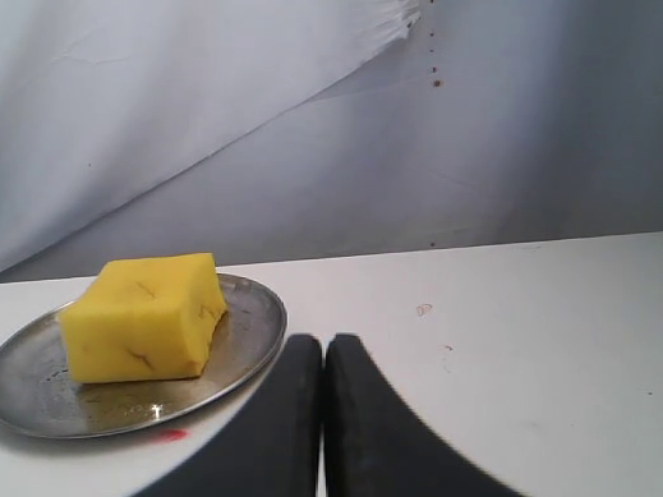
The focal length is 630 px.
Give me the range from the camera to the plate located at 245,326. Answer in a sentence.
I'd estimate 594 millimetres.
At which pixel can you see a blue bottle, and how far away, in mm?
This photo doesn't show any blue bottle.
